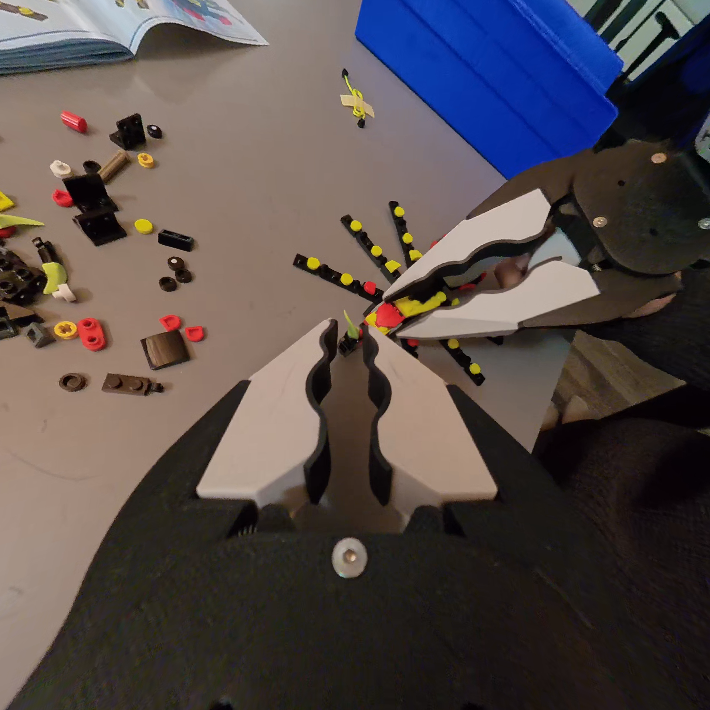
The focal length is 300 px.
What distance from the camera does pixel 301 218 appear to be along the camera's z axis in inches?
8.39

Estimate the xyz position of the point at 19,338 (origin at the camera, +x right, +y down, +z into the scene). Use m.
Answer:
(-0.143, -0.007, 0.127)

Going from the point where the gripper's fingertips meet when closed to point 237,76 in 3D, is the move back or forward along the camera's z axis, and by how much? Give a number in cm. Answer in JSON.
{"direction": "forward", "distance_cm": 8.5}

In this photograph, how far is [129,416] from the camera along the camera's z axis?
133mm

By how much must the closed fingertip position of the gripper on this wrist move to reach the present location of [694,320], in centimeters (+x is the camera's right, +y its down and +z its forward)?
(25.0, -1.1, 6.6)

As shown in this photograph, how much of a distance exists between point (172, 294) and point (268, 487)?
137 mm

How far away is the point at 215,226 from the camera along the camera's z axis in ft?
0.601

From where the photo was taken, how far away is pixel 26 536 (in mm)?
108

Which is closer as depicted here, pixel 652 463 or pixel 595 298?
pixel 595 298

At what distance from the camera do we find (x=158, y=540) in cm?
5.6

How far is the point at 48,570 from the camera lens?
0.352 feet

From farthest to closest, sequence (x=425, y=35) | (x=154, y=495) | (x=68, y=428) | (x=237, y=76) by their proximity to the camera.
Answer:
(x=425, y=35), (x=237, y=76), (x=68, y=428), (x=154, y=495)

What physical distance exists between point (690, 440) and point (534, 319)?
19.6 centimetres

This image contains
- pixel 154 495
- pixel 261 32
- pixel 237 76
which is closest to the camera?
pixel 154 495

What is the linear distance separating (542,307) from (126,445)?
0.677 feet

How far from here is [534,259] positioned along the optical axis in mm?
187

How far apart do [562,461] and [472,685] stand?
0.244 meters

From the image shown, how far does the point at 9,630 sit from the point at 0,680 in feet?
0.043

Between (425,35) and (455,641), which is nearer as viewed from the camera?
(455,641)

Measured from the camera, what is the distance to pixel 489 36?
279 millimetres

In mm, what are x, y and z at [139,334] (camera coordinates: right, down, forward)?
(-105, -10, 146)

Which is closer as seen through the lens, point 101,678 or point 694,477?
point 101,678

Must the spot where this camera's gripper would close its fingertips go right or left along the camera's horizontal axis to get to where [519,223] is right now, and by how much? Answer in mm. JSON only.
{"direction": "right", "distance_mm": 89}

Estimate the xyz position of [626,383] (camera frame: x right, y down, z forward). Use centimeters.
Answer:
(149.7, 15.6, 164.2)

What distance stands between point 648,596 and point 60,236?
0.351 metres

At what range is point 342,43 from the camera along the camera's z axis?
322 millimetres

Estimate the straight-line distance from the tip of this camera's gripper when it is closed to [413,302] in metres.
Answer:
0.061
